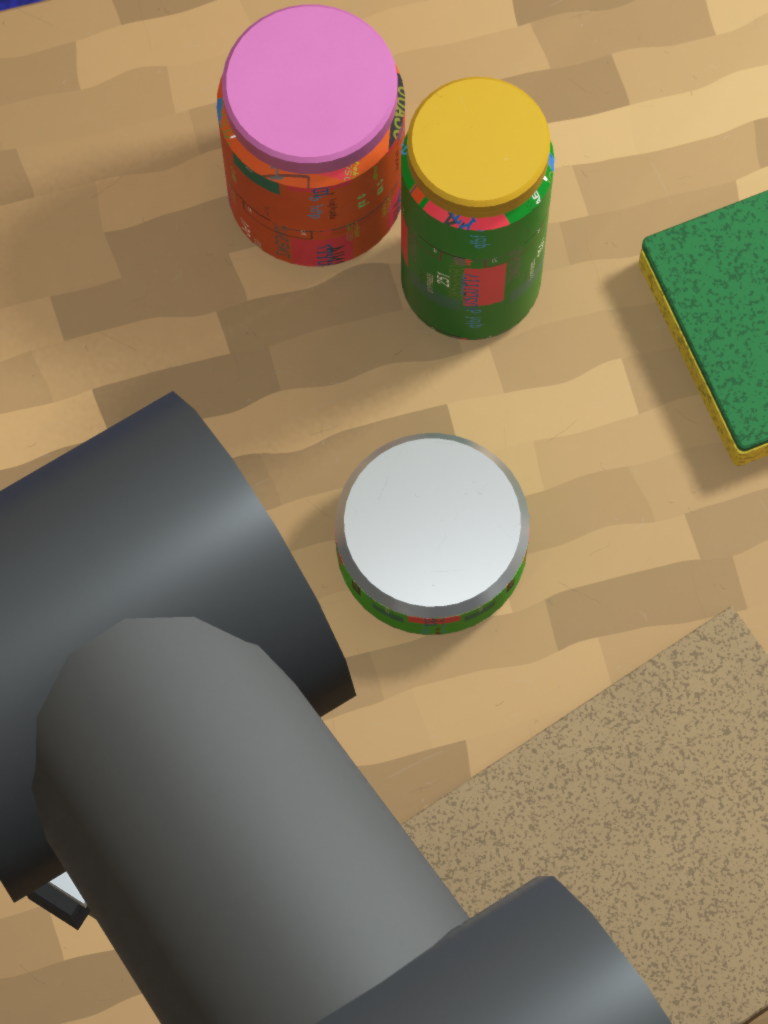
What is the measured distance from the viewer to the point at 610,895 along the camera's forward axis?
1.27m

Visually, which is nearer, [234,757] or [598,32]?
[234,757]

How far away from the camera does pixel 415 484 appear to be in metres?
1.32

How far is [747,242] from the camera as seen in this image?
4.472 ft

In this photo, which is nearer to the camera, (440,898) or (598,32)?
(440,898)

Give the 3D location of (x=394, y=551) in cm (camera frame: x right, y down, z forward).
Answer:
(0.5, 1.7, 130.9)

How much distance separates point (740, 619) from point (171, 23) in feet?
1.30

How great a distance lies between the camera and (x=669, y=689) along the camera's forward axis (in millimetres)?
1300

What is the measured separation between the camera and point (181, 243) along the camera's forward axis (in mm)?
1393

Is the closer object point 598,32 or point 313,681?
point 313,681

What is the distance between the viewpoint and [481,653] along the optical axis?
1.33m

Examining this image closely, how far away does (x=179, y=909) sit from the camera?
0.72 metres

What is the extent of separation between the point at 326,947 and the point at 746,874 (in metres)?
0.60

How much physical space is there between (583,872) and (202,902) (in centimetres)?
57.4

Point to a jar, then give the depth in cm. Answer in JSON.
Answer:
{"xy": [475, 207], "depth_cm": 123.8}

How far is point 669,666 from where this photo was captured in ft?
4.28

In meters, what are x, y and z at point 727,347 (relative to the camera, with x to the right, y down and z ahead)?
(0.153, -0.073, 1.347)

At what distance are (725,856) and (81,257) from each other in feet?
1.32
